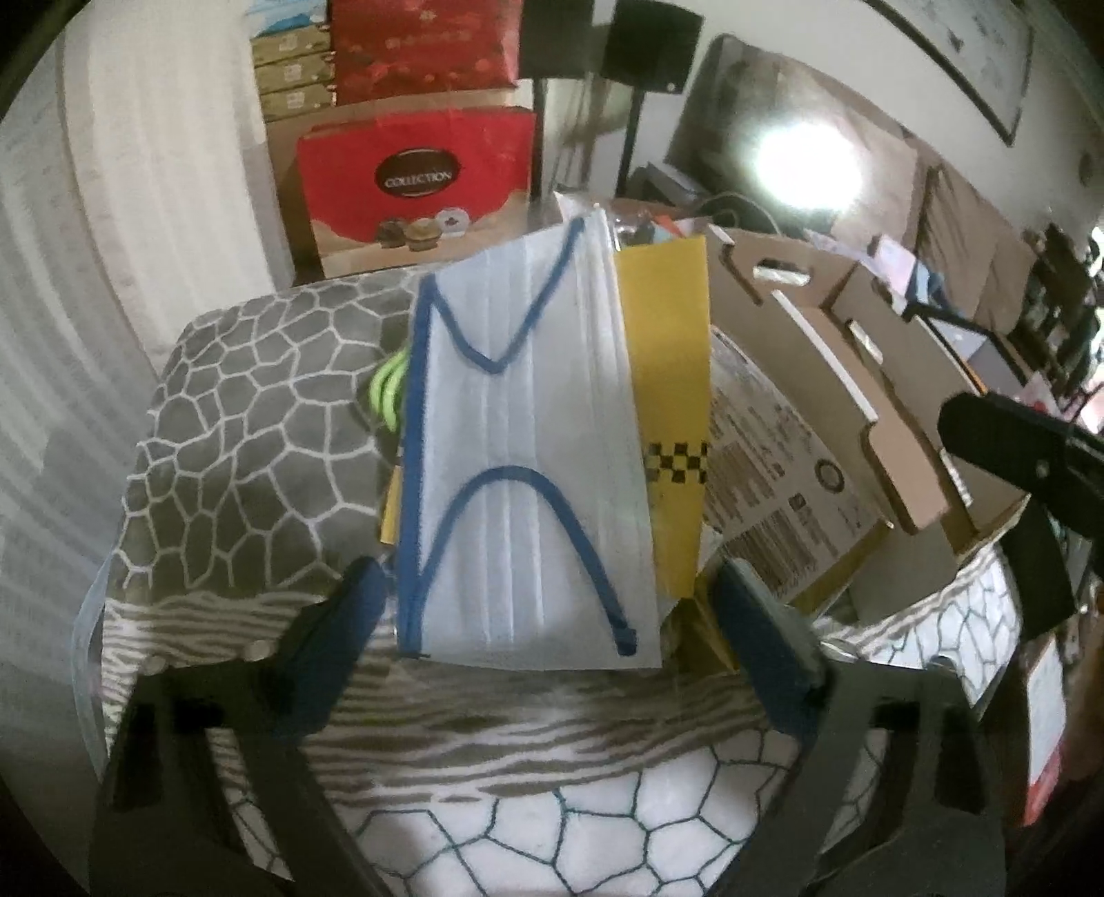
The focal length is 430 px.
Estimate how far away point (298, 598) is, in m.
0.146
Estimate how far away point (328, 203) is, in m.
0.459
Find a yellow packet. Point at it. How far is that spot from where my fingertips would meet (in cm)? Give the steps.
Where the fingertips would meet: at (547, 556), depth ~ 13.1 cm
Yellow packet: at (680, 415), depth ~ 12.2 cm
Ahead = object depth - fingertip depth = 12.2 - 13.1 = -0.9 cm
Right of the fingertips ~ 3.9 cm
Down from the fingertips ~ -4.4 cm
Distance = sqrt(ahead**2 + right**2 + down**2) = sqrt((-0.9)**2 + 3.9**2 + (-4.4)**2) = 5.9 cm
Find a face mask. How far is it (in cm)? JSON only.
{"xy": [525, 442], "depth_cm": 14.3}
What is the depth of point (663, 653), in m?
0.108
